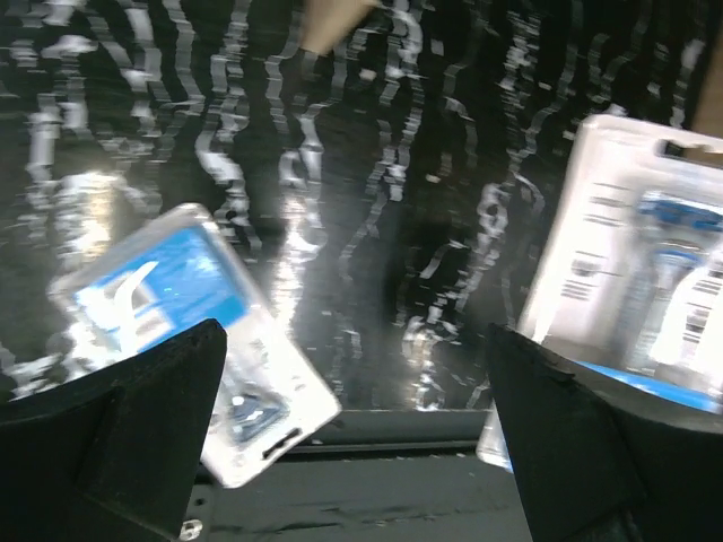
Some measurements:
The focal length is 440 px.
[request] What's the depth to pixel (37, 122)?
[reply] ~25.4cm.
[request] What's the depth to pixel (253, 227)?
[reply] ~30.7cm.
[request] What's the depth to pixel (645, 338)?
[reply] ~22.0cm.
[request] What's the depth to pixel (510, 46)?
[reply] ~34.4cm.
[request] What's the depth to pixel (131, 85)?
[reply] ~26.5cm.
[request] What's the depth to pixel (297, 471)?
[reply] ~35.5cm.
